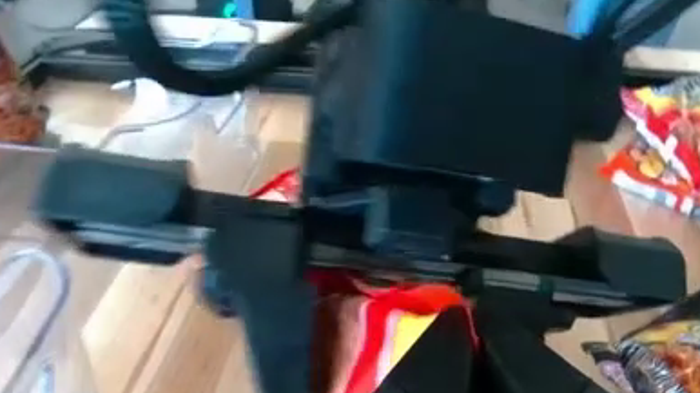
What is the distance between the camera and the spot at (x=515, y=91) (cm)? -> 12.0
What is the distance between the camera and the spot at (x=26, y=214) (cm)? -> 45.2
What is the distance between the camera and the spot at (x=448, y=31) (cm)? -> 11.7
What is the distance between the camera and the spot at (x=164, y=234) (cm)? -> 15.8
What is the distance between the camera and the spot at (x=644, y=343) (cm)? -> 28.4
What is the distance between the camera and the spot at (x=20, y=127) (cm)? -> 50.5
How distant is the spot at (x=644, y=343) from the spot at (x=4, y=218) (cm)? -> 43.5
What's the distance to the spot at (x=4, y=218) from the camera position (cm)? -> 45.0
